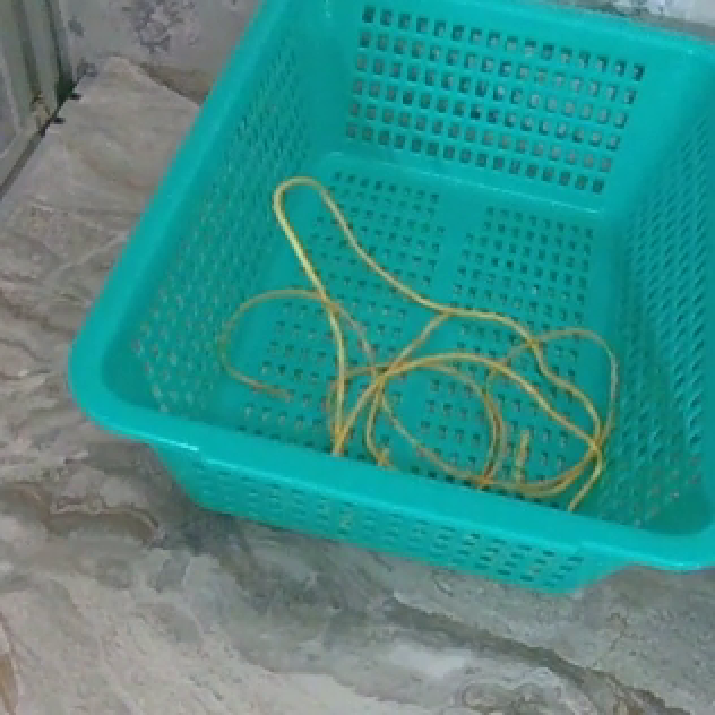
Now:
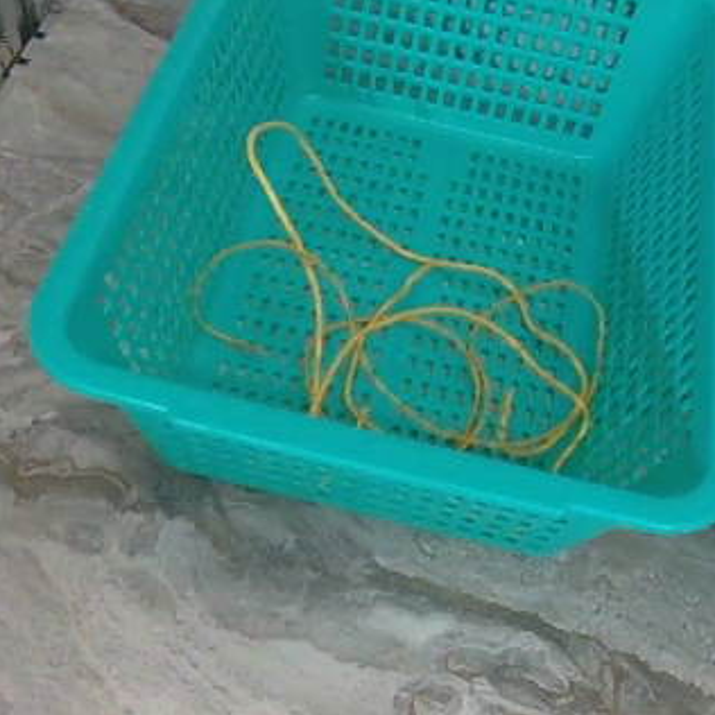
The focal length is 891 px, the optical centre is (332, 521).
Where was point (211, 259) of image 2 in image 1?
[237, 307]
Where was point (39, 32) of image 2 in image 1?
[74, 94]
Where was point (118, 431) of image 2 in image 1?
[147, 470]
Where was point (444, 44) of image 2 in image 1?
[460, 104]
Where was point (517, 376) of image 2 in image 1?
[531, 420]
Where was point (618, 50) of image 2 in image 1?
[627, 111]
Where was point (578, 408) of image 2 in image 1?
[591, 451]
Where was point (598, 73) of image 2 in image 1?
[608, 132]
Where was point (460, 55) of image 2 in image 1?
[476, 115]
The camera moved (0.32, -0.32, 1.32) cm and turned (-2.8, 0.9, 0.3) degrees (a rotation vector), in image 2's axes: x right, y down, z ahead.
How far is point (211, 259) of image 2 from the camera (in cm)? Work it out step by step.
Same point in image 1: (237, 307)
Lens distortion: small
Corrected for the turn = (237, 307) rotated by (2.8, -0.9, -0.3) degrees = (220, 260)
Shift in x = 220 - 211 = 9 px, too small to triangulate
Depth ≈ 44.9 cm
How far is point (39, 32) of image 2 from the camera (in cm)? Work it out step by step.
Same point in image 1: (74, 94)
Lens distortion: small
Corrected for the turn = (74, 94) rotated by (2.8, -0.9, -0.3) degrees = (50, 38)
Shift in x = 50 - 39 = 11 px
Pixels from centre = 50 - 332 = -282 px
Depth = (focal length · move right - pixels from centre · move ahead) / shift = (891 · 0.32 - (-282) · 1.32) / 11 = (285.12 - (-372.24)) / 11 = 657.36 / 11 = 59.8 cm
